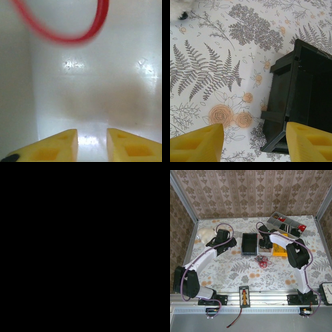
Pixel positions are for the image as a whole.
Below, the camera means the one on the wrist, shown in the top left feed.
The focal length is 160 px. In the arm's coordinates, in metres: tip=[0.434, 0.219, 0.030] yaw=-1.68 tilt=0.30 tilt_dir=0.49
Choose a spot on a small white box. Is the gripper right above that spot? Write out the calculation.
Small white box: pixel (89, 84)
Going straight down, the gripper lands at: (94, 126)
Offset right in the image ≈ -0.002 m
Offset up in the image ≈ 0.029 m
Image right, in the arm's axes = (cos(yaw), sin(yaw)) = (cos(-1.68), sin(-1.68)) = (-0.109, -0.994)
Image up, in the arm's axes = (-sin(yaw), cos(yaw)) = (0.994, -0.109)
Move = offset right · image right + offset up · image up = -0.002 · (-0.109, -0.994) + 0.029 · (0.994, -0.109) = (0.029, -0.001) m
Target = tip + move = (0.434, 0.219) + (0.029, -0.001) = (0.463, 0.218) m
Length of the move = √(0.029² + (-0.001)²) = 0.029 m
Lined up (within 0.02 m)? 0.029 ≥ 0.02, so no
